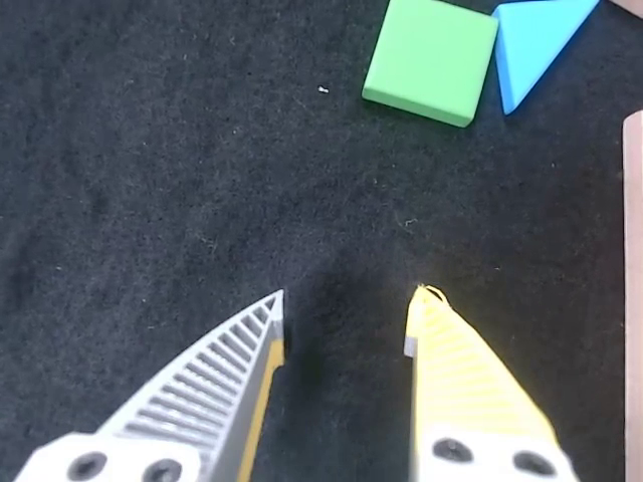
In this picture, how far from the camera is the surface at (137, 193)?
Roughly 14.3 centimetres

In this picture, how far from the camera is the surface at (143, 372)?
Roughly 13.7 centimetres

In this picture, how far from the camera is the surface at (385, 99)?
Roughly 14.1 centimetres

